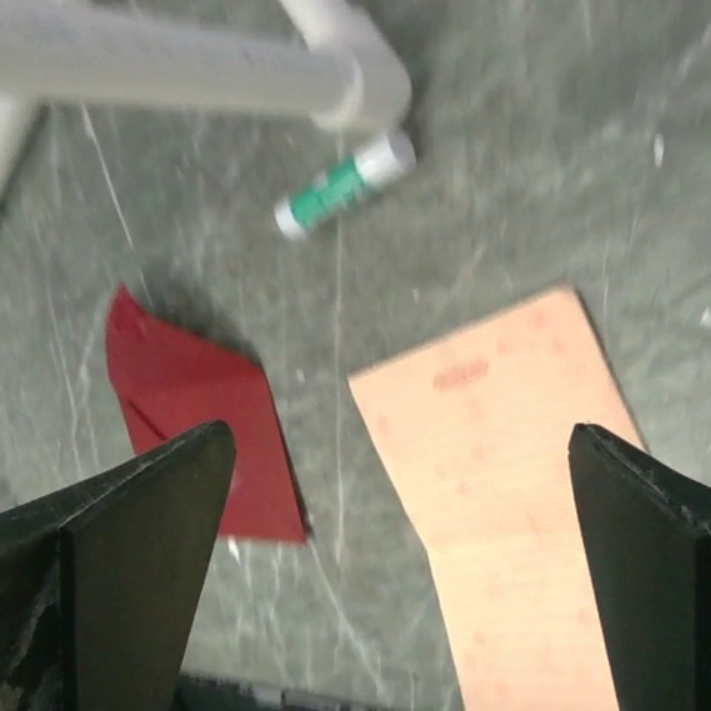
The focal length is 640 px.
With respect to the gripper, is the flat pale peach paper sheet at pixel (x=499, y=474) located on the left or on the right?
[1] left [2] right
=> 2
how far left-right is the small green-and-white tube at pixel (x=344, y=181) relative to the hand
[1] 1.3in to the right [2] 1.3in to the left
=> 2
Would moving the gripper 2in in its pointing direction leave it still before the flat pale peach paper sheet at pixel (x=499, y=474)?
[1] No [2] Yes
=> 2
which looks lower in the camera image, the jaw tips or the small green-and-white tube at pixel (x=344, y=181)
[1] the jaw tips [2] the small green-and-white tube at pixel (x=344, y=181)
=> 1
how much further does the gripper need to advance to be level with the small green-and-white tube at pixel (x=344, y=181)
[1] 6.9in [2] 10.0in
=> 1
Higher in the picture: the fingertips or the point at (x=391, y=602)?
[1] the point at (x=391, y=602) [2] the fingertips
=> 2
